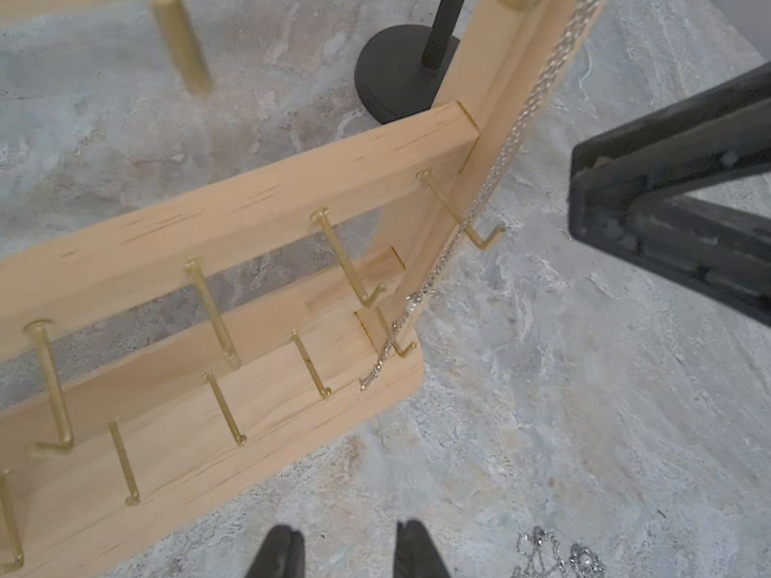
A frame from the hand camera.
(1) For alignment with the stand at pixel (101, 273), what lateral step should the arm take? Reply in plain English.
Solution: About 6.2 centimeters left.
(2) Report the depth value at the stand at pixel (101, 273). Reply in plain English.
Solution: 13.3 centimeters from the camera.
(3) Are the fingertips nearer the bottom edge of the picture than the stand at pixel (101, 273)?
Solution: Yes.
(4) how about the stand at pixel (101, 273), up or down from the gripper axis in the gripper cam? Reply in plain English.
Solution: Up, in the image.
